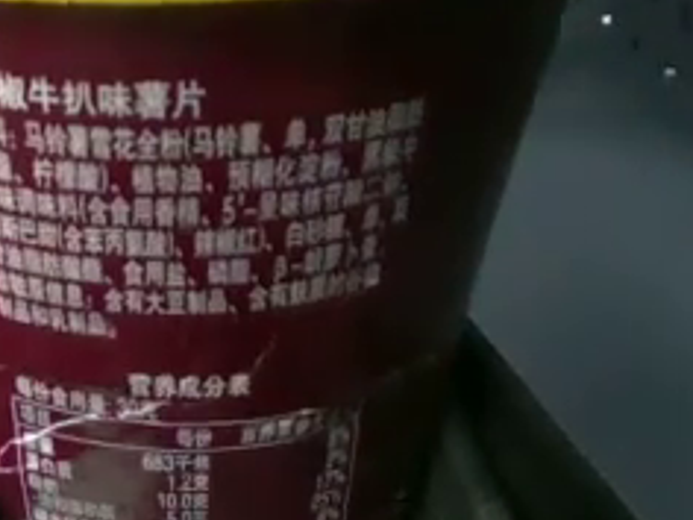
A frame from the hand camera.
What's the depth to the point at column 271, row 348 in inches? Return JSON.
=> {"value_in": 2.9}
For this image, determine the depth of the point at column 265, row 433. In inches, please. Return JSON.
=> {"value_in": 3.1}
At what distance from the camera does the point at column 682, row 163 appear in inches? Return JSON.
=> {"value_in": 17.8}
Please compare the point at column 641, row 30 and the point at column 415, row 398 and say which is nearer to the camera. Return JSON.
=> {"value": "point at column 415, row 398"}
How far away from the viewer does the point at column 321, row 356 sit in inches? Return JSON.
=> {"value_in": 3.0}
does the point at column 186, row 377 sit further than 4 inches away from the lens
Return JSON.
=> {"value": false}
